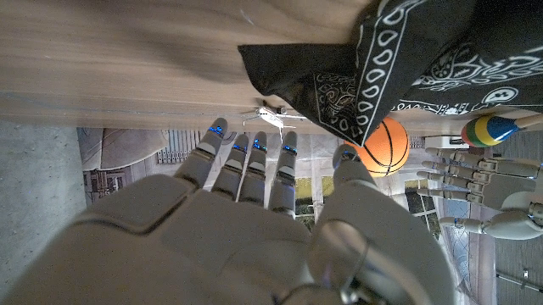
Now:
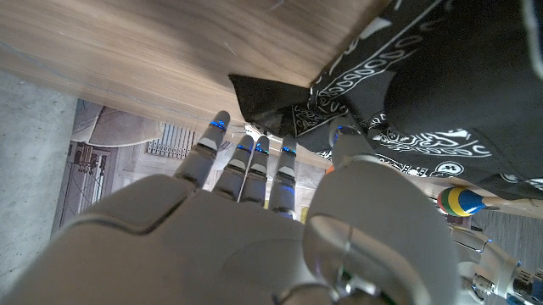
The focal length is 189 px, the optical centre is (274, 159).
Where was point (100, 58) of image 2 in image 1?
[93, 74]
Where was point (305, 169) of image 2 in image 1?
[317, 140]
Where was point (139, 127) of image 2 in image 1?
[144, 140]
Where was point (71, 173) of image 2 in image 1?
[93, 201]
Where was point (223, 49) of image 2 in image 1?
[237, 21]
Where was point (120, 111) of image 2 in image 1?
[121, 129]
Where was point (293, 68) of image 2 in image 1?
[323, 21]
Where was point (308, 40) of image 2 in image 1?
out of view
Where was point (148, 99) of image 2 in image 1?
[150, 108]
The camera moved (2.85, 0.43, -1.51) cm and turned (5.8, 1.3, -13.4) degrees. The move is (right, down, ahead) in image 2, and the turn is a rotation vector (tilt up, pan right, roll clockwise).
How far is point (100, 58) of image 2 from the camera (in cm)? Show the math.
In image 1: (93, 74)
Lens distortion: small, but non-square pixels can throw off triangulation
Depth by eye ≈ 20.8 cm
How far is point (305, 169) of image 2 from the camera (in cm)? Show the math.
In image 1: (317, 140)
Lens distortion: small
Corrected for the turn = (317, 140) rotated by (-5.8, -1.3, 13.4) degrees = (313, 169)
Disparity in x = 313 - 305 = 8 px, too small to triangulate
Depth by eye ≈ 72.0 cm
